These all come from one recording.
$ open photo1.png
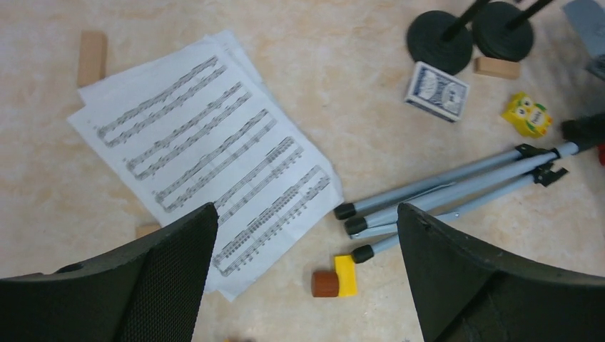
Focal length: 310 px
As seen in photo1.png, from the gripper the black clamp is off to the right.
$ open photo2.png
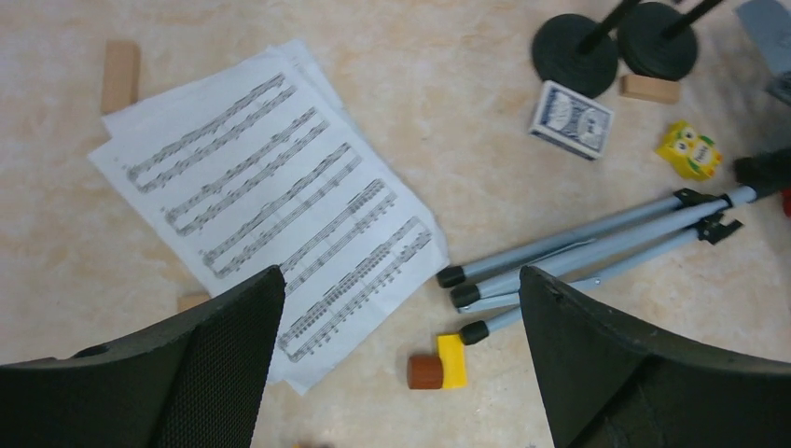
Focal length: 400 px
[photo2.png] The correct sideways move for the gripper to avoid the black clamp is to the left.
